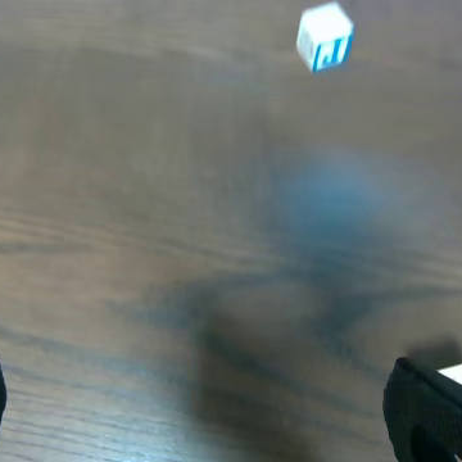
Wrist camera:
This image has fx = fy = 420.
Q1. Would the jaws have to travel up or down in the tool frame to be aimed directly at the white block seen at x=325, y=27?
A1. up

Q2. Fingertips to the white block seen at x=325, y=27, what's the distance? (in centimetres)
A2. 30 centimetres

